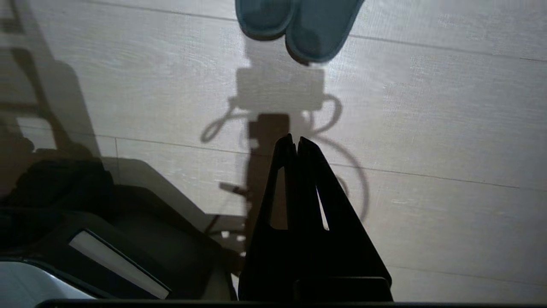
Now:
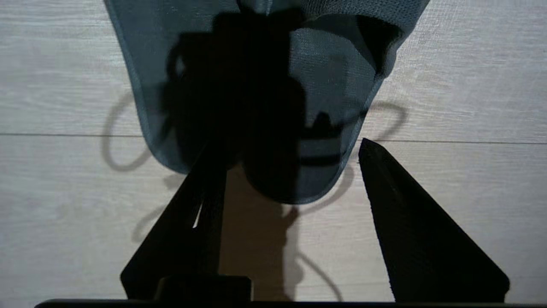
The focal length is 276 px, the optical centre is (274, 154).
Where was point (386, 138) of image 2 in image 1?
[369, 37]
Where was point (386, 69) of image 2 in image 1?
out of view
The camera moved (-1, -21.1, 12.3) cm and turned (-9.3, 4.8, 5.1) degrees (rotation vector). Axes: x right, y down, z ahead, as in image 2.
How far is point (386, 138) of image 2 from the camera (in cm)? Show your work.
Same point in image 1: (369, 37)
Lens distortion: small
Without the rotation = (369, 37) rotated by (9.3, -4.8, -5.1) degrees = (338, -24)
Parallax in y = -24 − 138 = -162 px
Pixels from centre = -24 − 154 = -178 px
Depth = (focal length × move down − pixels from centre × move ahead) / parallax = (276 × (-21.1) − (-178) × 12.3) / (-162) = (-5823.6 − (-2189.4)) / (-162) = -3634.2 / (-162) = 22.4 cm
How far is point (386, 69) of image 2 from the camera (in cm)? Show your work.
Same point in image 1: out of view, so can't triangulate
Estimated depth ≈ 17.6 cm
